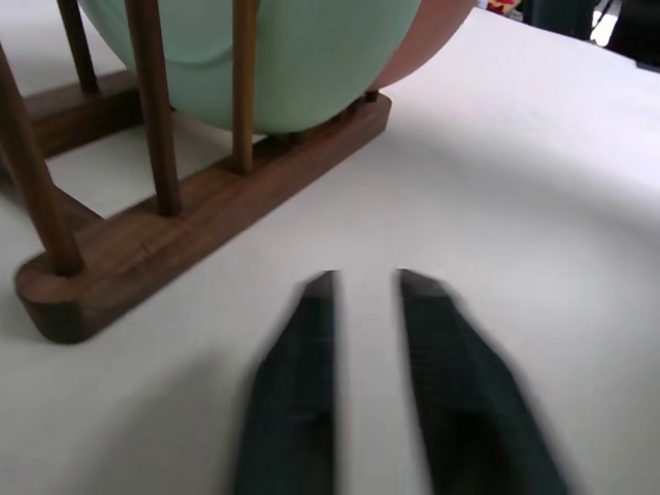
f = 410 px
point (520,211) camera range: 21.8 cm
distance between point (283,157) and point (240,196): 3.3 cm
real distance point (55,122) to point (217,296): 11.4 cm
